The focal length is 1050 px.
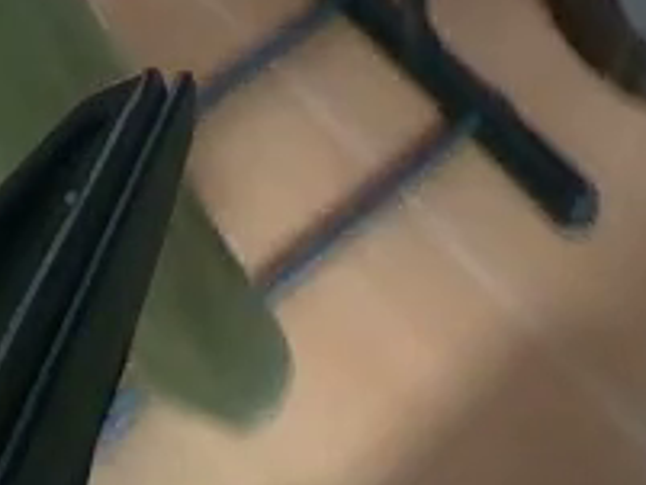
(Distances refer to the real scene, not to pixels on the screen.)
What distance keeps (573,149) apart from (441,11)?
16.2 centimetres

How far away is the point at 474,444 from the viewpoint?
75.2 cm

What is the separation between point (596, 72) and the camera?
32.67 inches

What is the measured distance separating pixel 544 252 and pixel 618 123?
126 millimetres

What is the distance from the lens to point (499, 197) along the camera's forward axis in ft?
2.650

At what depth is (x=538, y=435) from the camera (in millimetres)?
751

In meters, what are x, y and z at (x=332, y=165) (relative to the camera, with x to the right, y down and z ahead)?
(0.009, -0.061, 0.812)

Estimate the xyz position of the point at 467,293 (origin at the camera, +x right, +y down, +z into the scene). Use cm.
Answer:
(11.0, 3.8, 78.7)

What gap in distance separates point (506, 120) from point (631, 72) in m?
0.106

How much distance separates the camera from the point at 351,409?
76.3 centimetres

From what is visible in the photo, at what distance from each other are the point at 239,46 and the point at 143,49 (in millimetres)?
77

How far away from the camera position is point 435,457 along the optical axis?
0.750 m

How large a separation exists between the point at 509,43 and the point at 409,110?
109 mm

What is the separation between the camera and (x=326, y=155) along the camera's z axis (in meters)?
0.814

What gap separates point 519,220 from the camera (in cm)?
80.2

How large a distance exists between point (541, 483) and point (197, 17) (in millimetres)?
450

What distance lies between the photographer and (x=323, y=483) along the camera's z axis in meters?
0.747

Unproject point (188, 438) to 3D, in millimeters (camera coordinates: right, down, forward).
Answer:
(-91, 135, 768)
